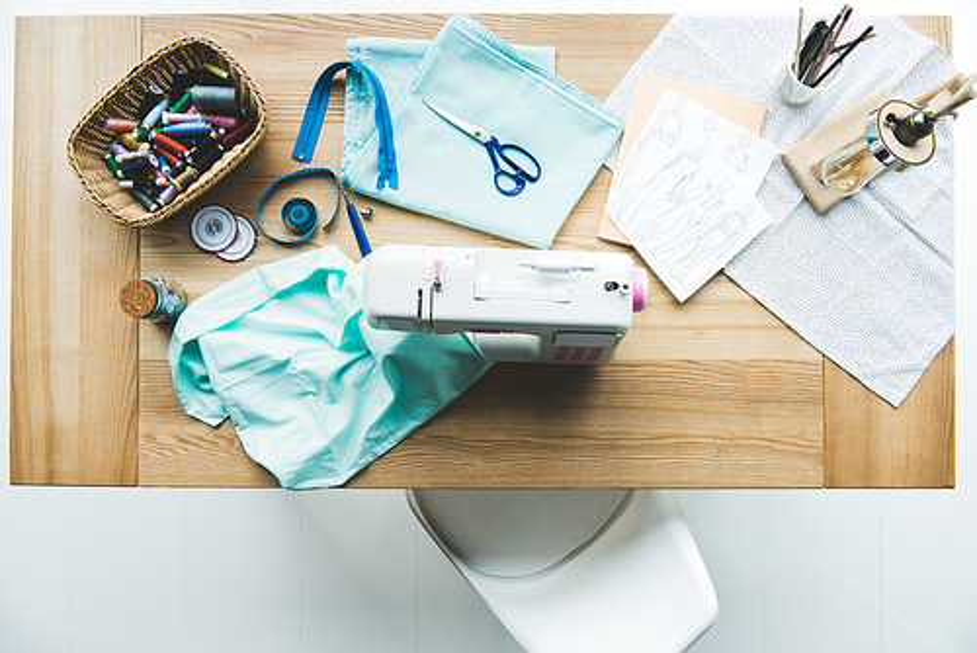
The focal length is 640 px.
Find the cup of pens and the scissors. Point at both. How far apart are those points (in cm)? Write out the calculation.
Cup of pens: pixel (815, 61), depth: about 95.1 cm
Scissors: pixel (497, 155), depth: about 102.5 cm
Offset across the image: about 48.9 cm
Depth offset = 102.5 - 95.1 = 7.4 cm
Straight-line distance = sqrt(offset across the image^2 + depth offset^2) = sqrt(48.9^2 + 7.4^2) = 49.5 cm
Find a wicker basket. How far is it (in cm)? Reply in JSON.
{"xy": [127, 106], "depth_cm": 99.2}
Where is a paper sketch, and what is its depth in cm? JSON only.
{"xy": [690, 192], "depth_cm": 101.5}
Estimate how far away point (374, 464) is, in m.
0.988
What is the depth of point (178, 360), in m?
0.984
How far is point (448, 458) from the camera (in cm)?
98.9
